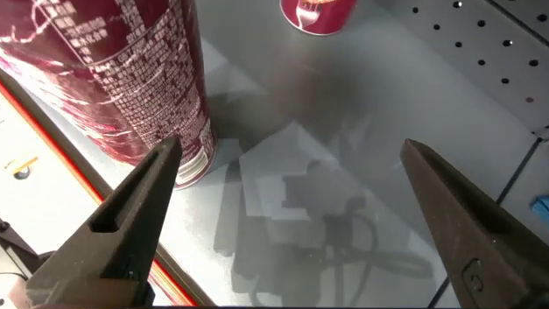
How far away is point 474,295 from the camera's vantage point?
7.9 centimetres

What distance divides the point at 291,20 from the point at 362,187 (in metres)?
0.17

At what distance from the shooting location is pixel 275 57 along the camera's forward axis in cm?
25.9

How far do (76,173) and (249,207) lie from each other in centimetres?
12.6

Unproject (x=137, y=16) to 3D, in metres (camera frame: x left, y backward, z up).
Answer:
(0.036, -0.075, 0.037)

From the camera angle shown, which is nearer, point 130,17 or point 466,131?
point 130,17

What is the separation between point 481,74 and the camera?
0.25 m

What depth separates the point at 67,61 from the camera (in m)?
0.08

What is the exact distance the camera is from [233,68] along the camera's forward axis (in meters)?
0.25

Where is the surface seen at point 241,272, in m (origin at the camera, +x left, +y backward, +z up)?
(0.023, -0.194, -0.081)

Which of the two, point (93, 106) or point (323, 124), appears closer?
point (93, 106)

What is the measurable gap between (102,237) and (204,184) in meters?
0.14

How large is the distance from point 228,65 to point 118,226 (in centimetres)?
19.6

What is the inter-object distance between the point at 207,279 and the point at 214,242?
0.02m

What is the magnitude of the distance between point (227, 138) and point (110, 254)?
161 millimetres

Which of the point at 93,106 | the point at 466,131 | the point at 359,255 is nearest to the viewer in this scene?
the point at 93,106

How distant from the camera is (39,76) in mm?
82

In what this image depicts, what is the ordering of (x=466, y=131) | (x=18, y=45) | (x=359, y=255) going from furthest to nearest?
(x=466, y=131) → (x=359, y=255) → (x=18, y=45)

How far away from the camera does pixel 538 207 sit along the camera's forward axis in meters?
0.23

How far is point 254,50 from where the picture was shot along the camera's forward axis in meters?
0.26

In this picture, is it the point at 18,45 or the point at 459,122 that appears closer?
the point at 18,45

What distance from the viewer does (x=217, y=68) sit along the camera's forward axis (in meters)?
0.25

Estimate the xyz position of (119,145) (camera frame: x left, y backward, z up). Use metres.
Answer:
(0.067, -0.123, 0.004)
